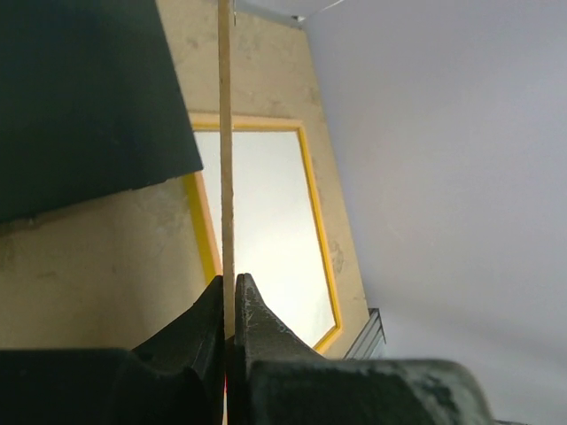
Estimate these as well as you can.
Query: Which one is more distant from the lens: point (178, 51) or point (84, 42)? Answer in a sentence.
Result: Point (178, 51) is the farther one.
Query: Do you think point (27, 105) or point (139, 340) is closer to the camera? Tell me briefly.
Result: Looks like point (27, 105).
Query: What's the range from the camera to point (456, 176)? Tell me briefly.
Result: Somewhere near 81.7 centimeters.
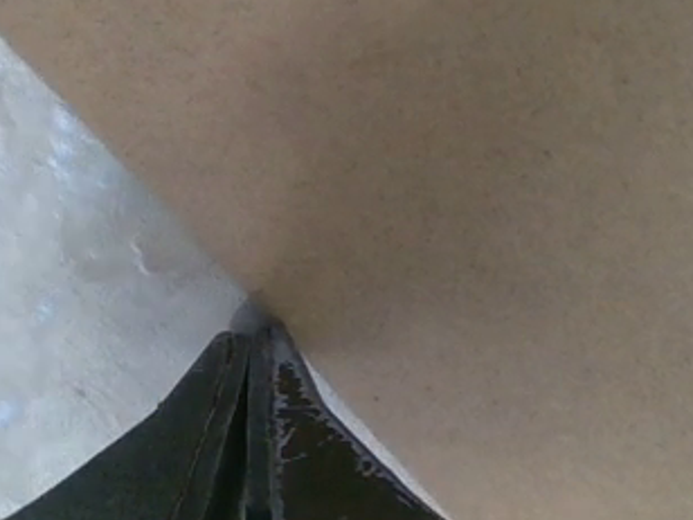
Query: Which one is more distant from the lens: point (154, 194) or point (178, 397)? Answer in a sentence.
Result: Point (154, 194) is the farther one.
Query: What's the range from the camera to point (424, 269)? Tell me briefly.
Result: Somewhere near 14.6 centimeters.
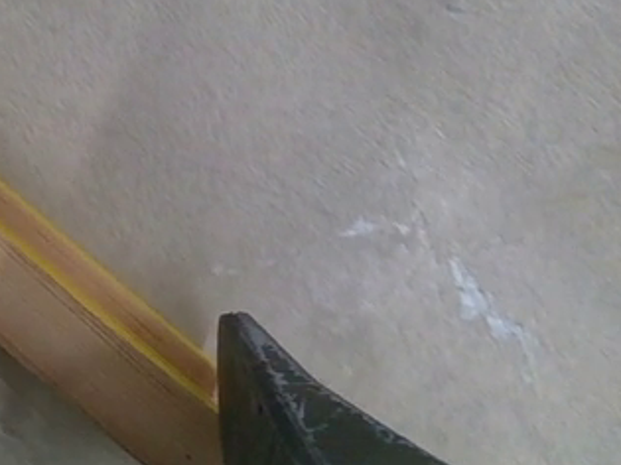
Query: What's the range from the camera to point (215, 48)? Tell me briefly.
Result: Somewhere near 15.7 centimeters.
